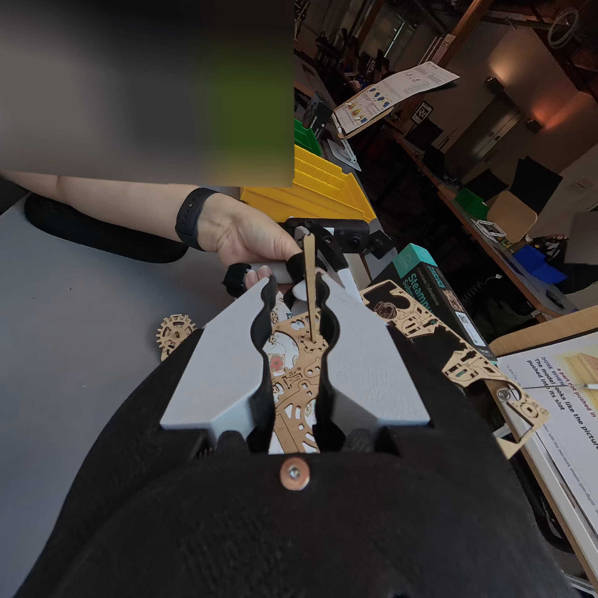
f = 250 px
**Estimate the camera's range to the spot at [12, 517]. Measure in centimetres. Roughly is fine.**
It's 17 centimetres away.

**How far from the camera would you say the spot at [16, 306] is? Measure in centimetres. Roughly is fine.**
Somewhere near 25 centimetres.

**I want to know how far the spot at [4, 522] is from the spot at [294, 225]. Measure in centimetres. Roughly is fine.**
Around 35 centimetres, point to point.

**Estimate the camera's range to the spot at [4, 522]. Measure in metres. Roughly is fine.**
0.17 metres, roughly.

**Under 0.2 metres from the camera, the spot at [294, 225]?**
no

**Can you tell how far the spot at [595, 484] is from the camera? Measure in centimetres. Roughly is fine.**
The spot at [595, 484] sits about 24 centimetres away.

